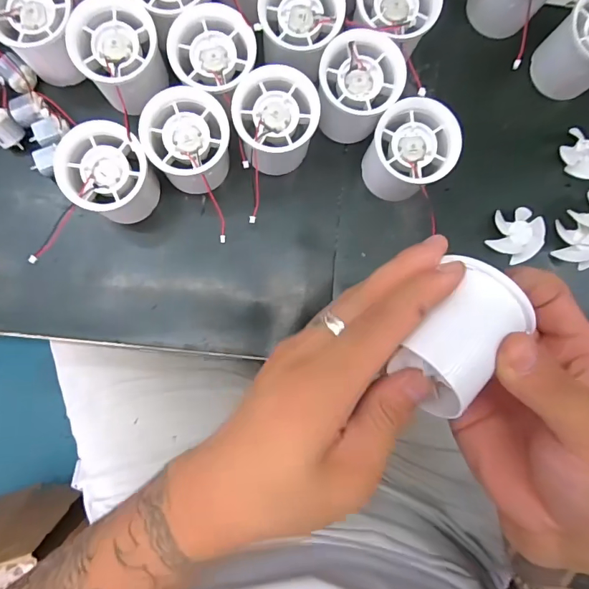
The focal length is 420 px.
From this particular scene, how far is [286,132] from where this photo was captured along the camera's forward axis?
0.28 metres

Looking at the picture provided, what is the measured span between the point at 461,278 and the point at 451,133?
15.3 centimetres

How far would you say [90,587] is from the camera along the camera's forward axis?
7.85 inches

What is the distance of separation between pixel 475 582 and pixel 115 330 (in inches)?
13.76

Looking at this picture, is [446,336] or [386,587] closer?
[446,336]

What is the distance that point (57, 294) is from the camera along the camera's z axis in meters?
0.31

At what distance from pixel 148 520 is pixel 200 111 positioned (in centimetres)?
24.5

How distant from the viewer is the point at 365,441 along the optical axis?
0.580ft

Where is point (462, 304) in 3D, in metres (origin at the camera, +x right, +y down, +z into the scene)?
(0.069, 0.004, 0.176)

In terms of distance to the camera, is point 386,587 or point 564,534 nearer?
point 564,534

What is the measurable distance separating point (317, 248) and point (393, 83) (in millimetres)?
123

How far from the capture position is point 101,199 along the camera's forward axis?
278 mm

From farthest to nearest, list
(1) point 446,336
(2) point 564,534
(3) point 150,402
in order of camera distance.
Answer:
(3) point 150,402
(2) point 564,534
(1) point 446,336

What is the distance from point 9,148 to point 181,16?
0.520 feet

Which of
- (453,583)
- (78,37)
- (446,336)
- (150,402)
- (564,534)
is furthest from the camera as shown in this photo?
(150,402)

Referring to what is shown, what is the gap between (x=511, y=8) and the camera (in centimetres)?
31.1

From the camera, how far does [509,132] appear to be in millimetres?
338

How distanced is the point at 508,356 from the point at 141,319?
0.801ft

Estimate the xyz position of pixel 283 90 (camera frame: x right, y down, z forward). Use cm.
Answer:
(-0.8, -13.5, 28.3)

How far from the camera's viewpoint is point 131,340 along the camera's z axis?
30.9 centimetres

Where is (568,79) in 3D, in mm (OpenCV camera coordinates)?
(202, -159, 322)

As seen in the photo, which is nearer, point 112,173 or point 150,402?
point 112,173

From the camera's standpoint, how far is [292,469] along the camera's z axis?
0.17 m
